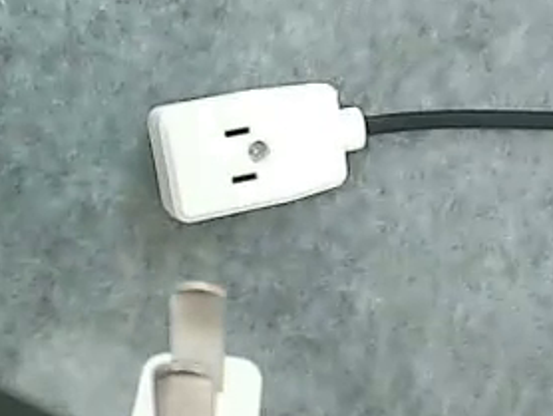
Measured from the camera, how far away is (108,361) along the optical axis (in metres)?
0.252

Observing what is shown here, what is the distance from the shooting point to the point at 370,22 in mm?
254

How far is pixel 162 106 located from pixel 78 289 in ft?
0.182

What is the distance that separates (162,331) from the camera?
254mm

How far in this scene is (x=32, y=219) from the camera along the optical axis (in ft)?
0.802

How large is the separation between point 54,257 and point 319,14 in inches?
3.85

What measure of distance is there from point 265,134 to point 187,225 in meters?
0.038

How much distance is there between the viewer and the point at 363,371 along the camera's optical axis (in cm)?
26.6

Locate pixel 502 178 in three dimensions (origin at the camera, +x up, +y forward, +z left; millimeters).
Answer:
(8, 266, -66)

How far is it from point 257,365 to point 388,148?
0.073 m

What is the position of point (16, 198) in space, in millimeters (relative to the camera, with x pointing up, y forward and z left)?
(3, 243, 70)

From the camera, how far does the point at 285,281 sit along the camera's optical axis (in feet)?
0.848

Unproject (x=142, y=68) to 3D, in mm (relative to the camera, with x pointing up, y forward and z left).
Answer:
(37, 245, 36)

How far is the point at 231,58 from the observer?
24.8cm

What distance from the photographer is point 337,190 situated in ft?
0.845

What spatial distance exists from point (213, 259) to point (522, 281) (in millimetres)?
93

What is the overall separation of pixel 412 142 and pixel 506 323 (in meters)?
0.063

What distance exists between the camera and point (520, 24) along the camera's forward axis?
0.858ft
